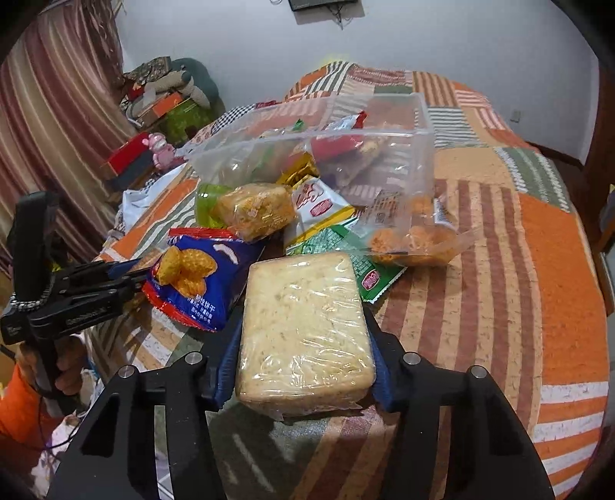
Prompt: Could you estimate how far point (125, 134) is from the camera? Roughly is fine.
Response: approx. 50 inches

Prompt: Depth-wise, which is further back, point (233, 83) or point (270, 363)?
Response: point (233, 83)

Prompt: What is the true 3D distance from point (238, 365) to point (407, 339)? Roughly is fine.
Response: approx. 4 inches

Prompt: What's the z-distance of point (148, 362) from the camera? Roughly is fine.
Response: approx. 5 inches

